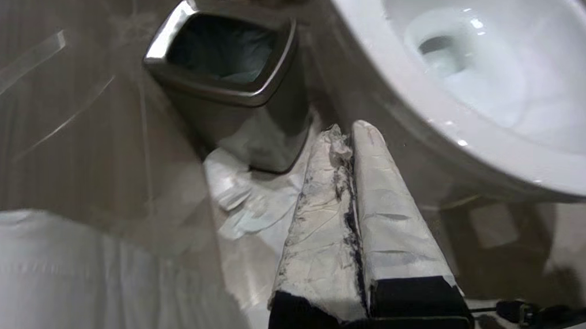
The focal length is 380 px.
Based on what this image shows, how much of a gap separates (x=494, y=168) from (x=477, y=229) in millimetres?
457

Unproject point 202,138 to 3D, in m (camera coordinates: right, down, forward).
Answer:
(-0.193, -0.055, 0.820)

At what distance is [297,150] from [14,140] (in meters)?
0.587

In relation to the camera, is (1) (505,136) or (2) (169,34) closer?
(1) (505,136)

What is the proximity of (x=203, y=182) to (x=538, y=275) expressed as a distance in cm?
70.1

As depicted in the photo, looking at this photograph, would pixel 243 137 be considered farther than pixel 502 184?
Yes

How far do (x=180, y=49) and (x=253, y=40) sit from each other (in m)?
0.125

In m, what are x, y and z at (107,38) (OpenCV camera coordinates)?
(-0.249, -0.170, 0.512)

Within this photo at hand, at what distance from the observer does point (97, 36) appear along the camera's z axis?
1.591 ft

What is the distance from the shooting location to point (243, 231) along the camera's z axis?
0.822m

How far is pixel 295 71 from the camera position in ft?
2.113

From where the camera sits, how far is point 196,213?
2.347 feet

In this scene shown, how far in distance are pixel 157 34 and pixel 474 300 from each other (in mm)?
751

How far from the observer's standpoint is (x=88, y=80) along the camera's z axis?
0.440 m

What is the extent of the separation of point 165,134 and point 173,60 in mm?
125

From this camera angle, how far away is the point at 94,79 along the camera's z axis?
45.5 cm

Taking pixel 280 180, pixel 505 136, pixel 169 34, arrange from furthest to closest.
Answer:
pixel 280 180 → pixel 169 34 → pixel 505 136

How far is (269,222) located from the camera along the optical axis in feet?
2.680

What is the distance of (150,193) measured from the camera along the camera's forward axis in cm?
53.4

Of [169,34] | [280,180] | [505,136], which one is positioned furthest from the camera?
[280,180]

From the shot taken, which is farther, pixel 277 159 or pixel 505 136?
pixel 277 159

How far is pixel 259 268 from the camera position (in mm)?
791

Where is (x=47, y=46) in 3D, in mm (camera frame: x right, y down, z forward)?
(-244, -118, 382)
